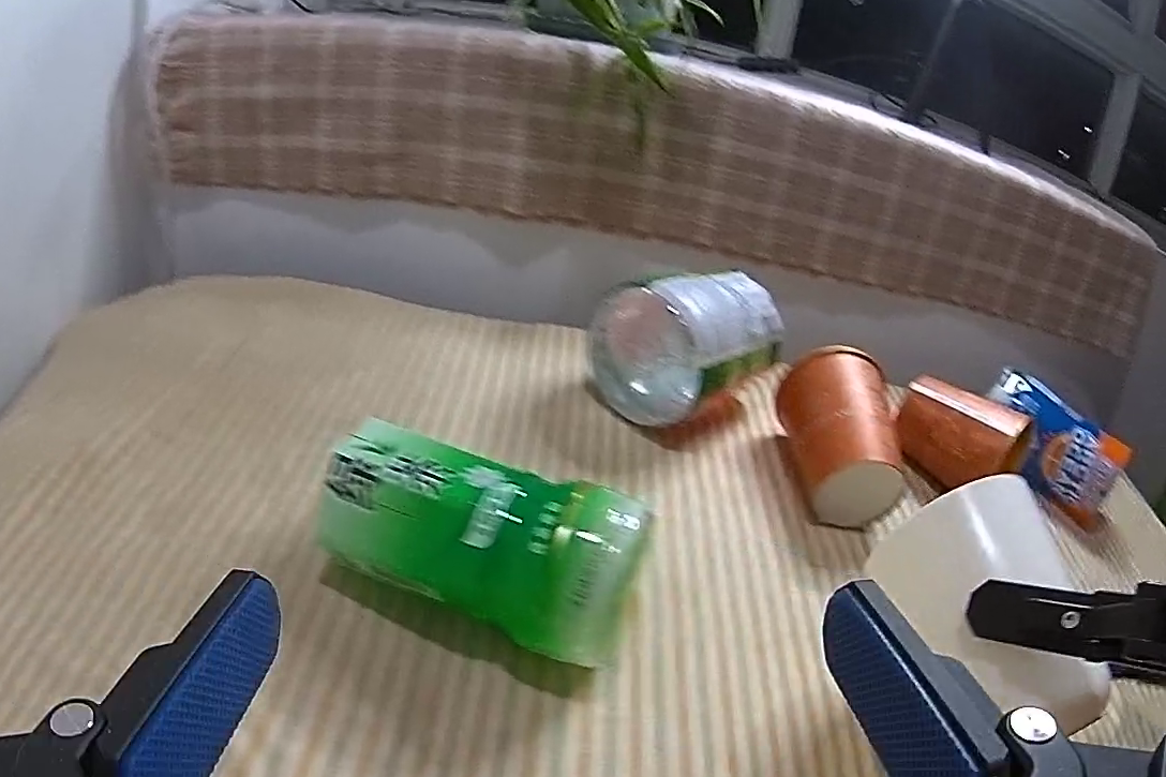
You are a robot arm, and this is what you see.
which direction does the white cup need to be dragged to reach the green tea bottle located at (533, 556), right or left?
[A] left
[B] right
A
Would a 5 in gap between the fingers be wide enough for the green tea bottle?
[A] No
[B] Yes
B
